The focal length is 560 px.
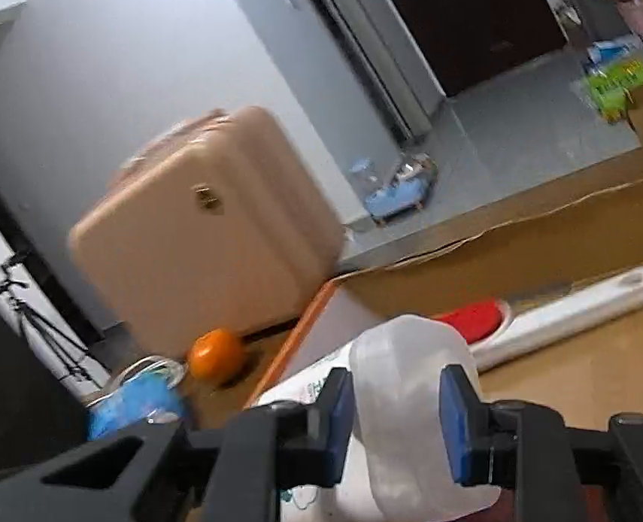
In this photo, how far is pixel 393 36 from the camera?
435.9 centimetres

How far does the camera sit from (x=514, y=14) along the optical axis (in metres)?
4.133

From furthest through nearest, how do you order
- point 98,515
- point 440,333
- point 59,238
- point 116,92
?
point 59,238, point 116,92, point 440,333, point 98,515

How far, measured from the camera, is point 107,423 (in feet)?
1.795

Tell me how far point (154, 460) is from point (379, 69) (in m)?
4.168

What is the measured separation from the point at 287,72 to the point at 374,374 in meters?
2.914

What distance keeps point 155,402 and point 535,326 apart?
388 mm

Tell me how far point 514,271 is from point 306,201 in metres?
0.298

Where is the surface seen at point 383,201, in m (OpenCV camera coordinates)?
(0.340, -0.327, 3.085)

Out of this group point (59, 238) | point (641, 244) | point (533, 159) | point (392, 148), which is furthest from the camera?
point (59, 238)

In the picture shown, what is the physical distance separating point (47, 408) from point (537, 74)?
4252mm

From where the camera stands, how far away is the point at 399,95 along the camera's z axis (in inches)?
160.63

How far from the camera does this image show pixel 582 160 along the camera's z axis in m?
2.355

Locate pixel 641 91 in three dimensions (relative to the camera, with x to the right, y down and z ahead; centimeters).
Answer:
(126.3, -68.2, 189.5)

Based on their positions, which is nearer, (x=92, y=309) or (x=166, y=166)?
(x=166, y=166)

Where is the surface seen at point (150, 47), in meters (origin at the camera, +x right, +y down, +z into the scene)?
(-1.007, -1.195, 2.931)

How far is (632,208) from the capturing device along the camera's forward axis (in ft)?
1.116

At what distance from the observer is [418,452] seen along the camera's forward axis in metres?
0.142

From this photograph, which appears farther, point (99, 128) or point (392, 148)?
point (392, 148)

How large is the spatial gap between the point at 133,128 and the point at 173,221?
9.614 ft

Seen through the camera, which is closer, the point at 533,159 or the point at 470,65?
the point at 533,159

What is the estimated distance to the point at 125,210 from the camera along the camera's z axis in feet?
2.049

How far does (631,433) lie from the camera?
0.084 meters
